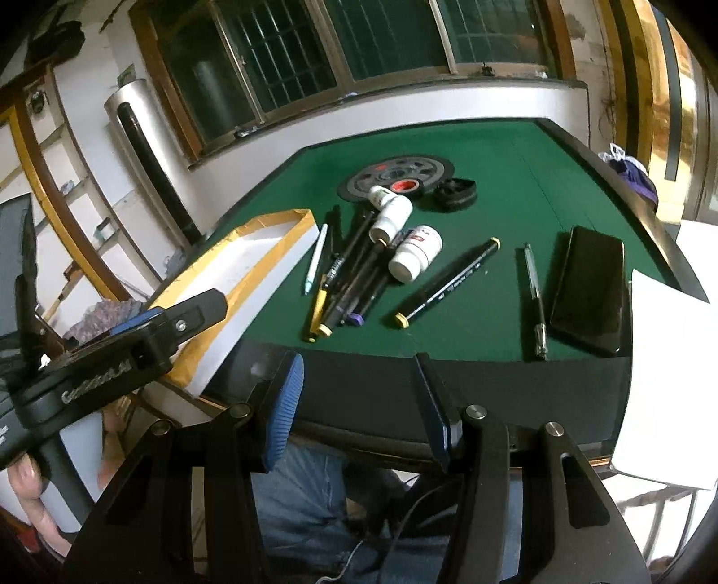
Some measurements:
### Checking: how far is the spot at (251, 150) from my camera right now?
I'd estimate 159.6 centimeters.

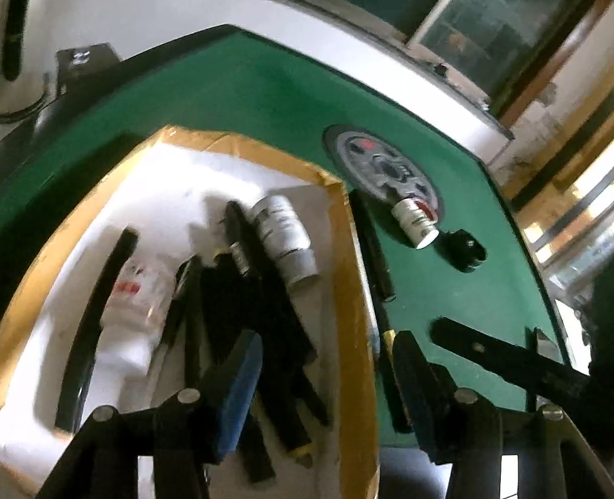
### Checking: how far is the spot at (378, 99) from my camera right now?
I'd estimate 72.3 centimeters.

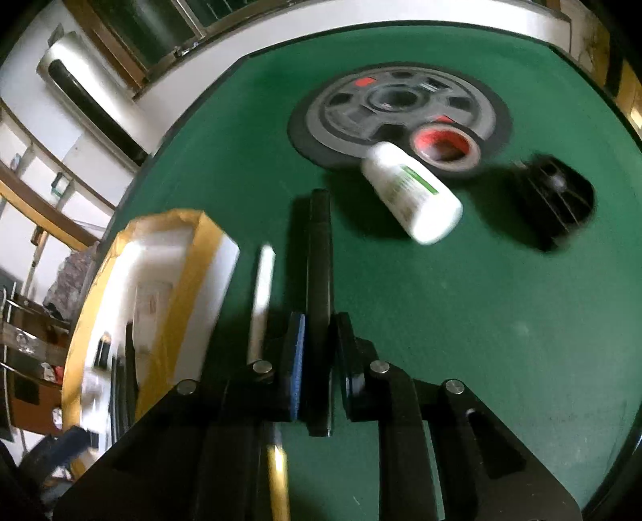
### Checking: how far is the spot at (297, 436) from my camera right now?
I'd estimate 11.1 centimeters.

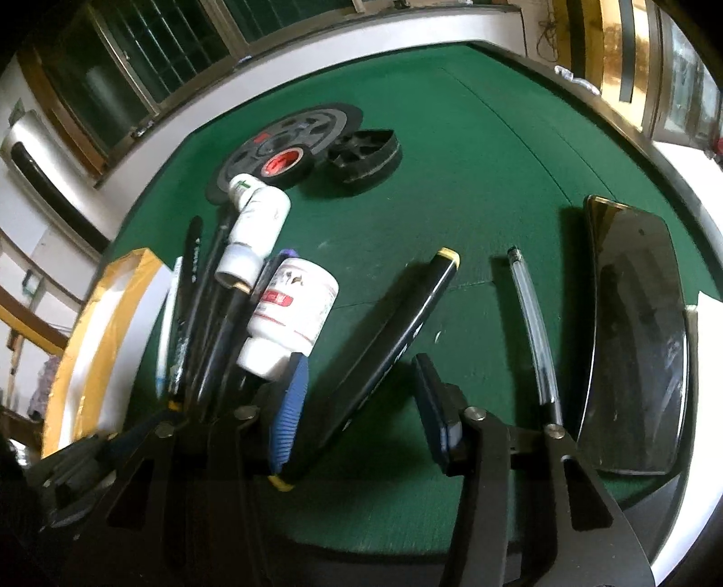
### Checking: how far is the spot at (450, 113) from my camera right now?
I'd estimate 24.4 centimeters.

